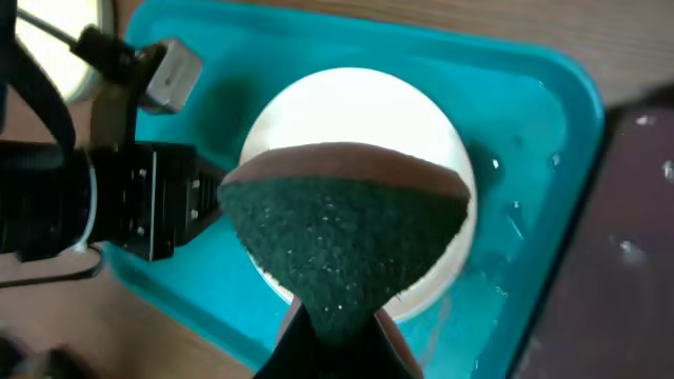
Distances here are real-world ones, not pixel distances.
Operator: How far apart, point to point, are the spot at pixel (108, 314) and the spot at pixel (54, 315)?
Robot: 12.9 centimeters
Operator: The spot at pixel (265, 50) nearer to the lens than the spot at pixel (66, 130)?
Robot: no
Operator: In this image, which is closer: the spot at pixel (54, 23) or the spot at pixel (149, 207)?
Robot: the spot at pixel (149, 207)
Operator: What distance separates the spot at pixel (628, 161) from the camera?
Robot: 18.9 centimeters
